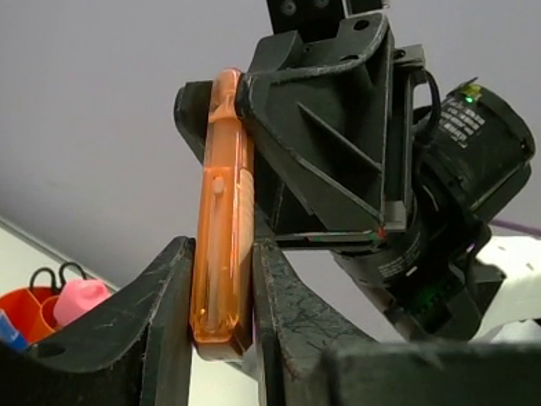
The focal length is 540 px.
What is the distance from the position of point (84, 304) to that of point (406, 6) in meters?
0.506

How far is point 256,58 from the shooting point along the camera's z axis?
0.255m

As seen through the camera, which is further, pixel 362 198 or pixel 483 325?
pixel 483 325

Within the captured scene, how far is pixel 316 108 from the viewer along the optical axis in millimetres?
190

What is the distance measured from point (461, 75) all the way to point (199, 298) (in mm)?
649

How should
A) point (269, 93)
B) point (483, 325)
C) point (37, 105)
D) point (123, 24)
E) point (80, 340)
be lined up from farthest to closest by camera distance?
point (37, 105), point (123, 24), point (483, 325), point (269, 93), point (80, 340)

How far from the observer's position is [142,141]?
76.9 centimetres

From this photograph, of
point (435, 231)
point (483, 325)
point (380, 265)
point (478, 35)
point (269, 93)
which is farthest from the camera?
point (478, 35)

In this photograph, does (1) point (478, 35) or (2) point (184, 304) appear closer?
(2) point (184, 304)

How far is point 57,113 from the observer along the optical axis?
0.782 meters

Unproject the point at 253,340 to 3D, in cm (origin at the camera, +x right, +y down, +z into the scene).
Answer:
(-0.3, 2.0, 7.9)

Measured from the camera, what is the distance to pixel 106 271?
83.4cm

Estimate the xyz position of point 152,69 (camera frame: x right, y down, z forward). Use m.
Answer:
(-0.164, -0.185, 0.739)

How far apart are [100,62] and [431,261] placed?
1.942 ft

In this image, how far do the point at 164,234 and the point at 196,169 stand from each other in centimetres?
11.3

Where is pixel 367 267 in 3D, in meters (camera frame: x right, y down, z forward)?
(0.052, 0.034, 0.293)

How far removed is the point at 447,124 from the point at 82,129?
24.31 inches

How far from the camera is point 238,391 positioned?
0.046 m

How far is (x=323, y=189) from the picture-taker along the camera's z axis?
0.594ft

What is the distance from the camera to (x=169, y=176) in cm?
77.6

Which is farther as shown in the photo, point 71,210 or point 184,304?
point 71,210

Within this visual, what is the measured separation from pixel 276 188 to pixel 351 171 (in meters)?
0.030

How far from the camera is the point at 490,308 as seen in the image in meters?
0.357
